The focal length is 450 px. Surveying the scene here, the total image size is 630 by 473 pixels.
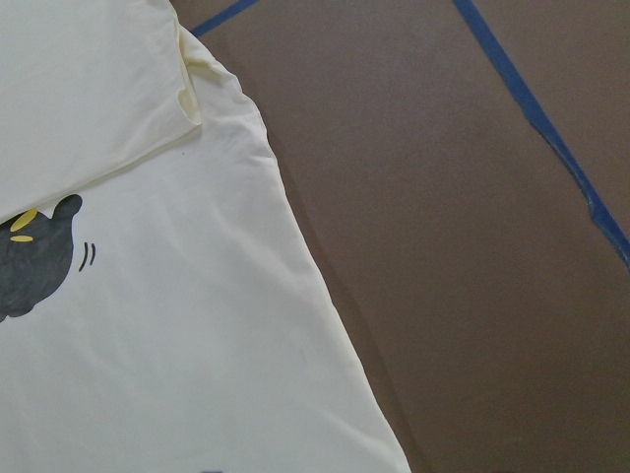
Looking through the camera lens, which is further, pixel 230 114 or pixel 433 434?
pixel 230 114

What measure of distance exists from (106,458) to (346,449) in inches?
6.23

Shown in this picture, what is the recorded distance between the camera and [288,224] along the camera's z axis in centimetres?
28.9

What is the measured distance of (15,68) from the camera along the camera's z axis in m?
0.41

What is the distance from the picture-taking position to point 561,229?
24.3cm

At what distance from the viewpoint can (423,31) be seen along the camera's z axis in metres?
0.30

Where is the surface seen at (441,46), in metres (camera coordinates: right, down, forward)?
(0.080, -0.120, 0.291)

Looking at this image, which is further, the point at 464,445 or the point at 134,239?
the point at 134,239

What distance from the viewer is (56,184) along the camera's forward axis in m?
0.36

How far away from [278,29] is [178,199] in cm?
14.4

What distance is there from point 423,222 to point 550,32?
13.8 centimetres

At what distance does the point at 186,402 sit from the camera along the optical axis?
11.05 inches

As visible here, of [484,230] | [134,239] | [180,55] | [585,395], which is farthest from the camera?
[180,55]

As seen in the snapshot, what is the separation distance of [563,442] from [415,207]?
0.14m

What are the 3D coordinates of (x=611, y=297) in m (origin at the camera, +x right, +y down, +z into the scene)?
(0.149, 0.031, 0.229)

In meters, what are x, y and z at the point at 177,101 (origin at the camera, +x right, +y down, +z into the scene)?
(-0.105, -0.101, 0.344)

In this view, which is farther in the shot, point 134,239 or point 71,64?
point 71,64

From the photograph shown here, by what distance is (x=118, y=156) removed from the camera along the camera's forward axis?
1.133 ft

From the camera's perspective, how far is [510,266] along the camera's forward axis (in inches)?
9.70

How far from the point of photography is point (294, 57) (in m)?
0.32

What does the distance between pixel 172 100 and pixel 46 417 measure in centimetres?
24.2

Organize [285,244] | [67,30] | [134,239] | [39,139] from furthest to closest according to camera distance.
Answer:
1. [67,30]
2. [39,139]
3. [134,239]
4. [285,244]

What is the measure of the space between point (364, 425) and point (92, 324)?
200mm
